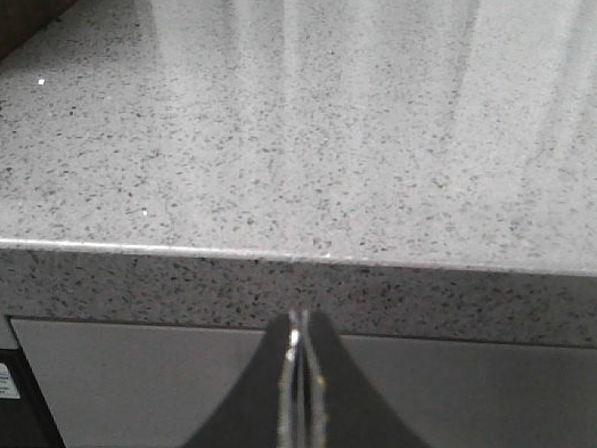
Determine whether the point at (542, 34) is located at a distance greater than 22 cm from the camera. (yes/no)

yes

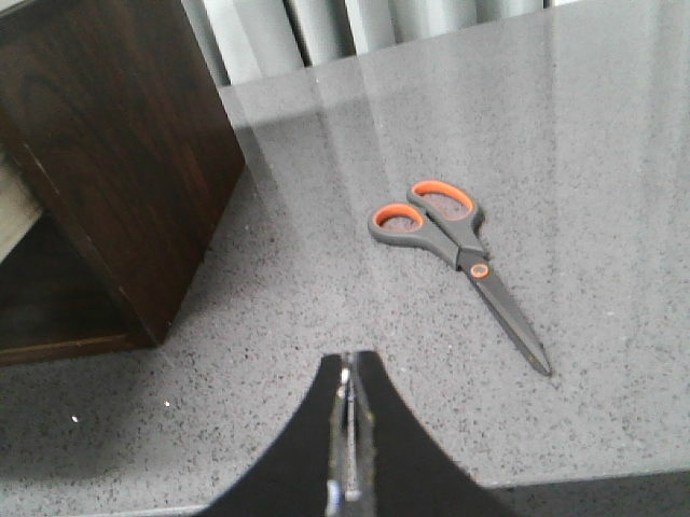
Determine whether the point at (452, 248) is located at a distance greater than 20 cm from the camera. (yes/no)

yes

